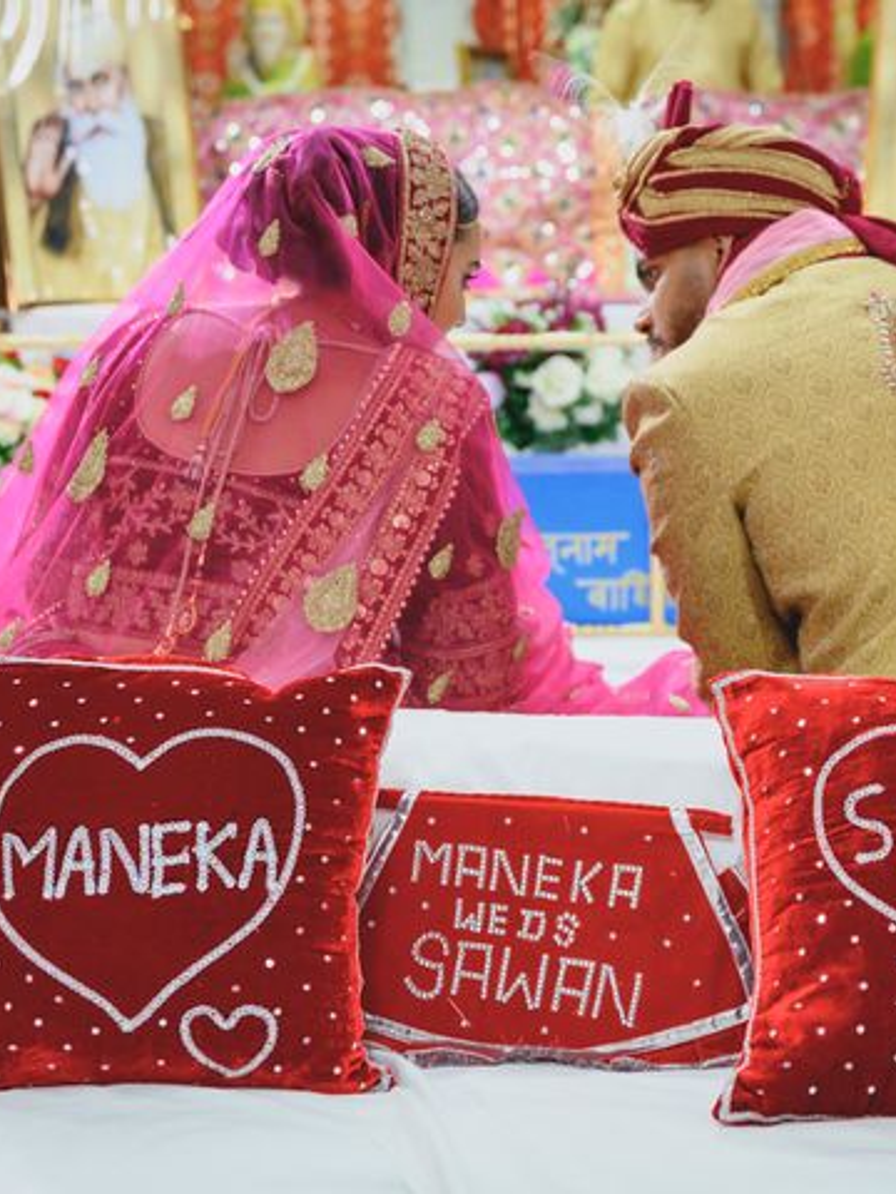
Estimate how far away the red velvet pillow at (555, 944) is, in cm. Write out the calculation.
Opposite edges: (360, 927), (748, 927)
Real size: about 36.6 cm
Apparent size = 748 - 360 = 388 px
Focal length: about 1740 px
Distance = focal length * real size / apparent size = 1740 * 36.6 / 388 = 164.1 cm
